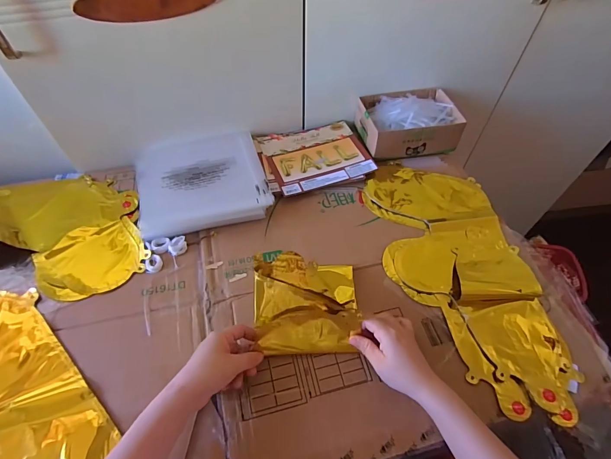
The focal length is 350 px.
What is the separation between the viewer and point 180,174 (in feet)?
2.100

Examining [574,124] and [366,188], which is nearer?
[366,188]

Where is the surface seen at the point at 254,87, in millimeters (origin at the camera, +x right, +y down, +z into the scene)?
(-102, -282, 689)

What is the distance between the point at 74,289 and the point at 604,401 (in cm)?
75.7

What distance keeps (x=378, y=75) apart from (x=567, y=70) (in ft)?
2.407

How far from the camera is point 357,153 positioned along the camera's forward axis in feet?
2.271

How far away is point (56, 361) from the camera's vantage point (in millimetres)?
458

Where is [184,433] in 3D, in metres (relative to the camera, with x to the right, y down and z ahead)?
(-0.144, 0.244, 0.416)

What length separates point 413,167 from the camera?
2.264 feet

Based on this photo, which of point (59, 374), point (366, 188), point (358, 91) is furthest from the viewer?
point (358, 91)

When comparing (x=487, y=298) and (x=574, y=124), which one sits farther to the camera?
(x=574, y=124)

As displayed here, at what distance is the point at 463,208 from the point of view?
0.619 meters

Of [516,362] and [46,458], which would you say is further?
[516,362]

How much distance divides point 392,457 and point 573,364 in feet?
0.937

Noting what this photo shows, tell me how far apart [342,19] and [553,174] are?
1.031 m

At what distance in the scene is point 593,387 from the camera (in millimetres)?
464

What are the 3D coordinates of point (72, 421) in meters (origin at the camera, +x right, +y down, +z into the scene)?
(-0.277, 0.229, 0.414)

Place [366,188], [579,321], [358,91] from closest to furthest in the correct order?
[579,321] < [366,188] < [358,91]

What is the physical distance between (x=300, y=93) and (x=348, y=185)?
21.6cm

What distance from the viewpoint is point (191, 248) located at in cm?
57.1

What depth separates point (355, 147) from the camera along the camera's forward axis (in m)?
0.703

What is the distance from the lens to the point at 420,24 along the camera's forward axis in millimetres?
677

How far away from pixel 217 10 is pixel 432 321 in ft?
2.043
